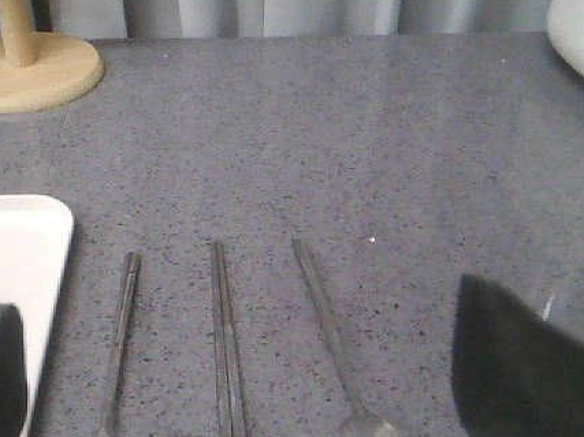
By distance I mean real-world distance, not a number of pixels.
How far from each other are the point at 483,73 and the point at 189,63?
0.929ft

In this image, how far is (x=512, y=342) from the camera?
0.10 metres

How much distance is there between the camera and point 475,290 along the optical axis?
0.12m

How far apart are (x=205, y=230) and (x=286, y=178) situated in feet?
0.28

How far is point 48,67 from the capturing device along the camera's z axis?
59.5 cm

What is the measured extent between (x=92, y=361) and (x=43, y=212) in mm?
129

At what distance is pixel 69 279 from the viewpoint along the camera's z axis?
15.97 inches

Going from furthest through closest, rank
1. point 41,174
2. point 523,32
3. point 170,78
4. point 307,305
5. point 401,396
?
point 523,32 > point 170,78 > point 41,174 > point 307,305 > point 401,396

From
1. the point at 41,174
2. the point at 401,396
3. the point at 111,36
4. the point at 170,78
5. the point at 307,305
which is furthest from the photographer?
the point at 111,36

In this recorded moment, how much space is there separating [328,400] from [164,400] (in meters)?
0.08

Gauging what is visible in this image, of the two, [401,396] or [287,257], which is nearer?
[401,396]

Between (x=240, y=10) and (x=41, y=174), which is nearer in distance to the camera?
(x=41, y=174)

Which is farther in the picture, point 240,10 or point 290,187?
point 240,10

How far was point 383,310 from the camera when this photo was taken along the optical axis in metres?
0.41

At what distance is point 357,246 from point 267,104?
0.20 meters

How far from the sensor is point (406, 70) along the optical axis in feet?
2.15

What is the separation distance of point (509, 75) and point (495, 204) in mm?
215

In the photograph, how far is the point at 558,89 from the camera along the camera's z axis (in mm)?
637

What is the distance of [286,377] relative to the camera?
0.36m

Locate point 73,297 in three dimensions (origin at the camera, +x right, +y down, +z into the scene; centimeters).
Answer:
(-13.0, 4.7, 39.5)

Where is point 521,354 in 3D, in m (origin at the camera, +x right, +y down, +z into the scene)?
(0.031, 0.018, 0.097)

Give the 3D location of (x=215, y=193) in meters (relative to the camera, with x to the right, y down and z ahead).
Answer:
(-0.055, -0.018, 0.483)

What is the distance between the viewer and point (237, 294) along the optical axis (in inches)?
16.00
